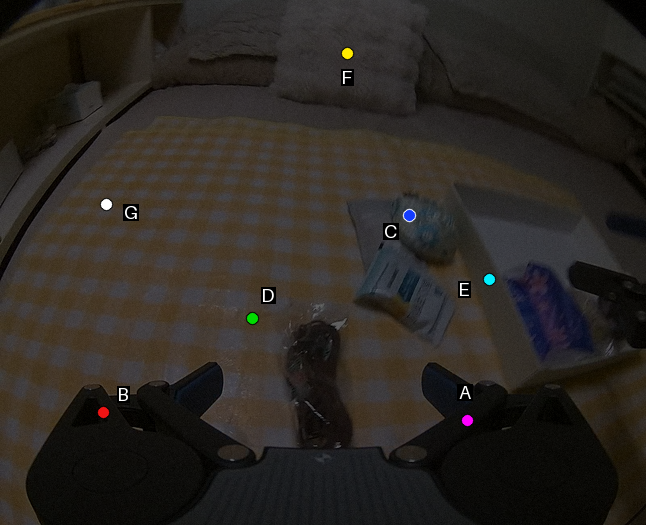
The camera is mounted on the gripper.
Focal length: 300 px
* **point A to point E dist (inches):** 10.2
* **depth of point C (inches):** 12.4
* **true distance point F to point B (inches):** 29.4
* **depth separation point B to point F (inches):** 17.8
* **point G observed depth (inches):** 11.9
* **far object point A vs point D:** point D
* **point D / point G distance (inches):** 10.3
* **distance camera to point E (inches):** 11.1
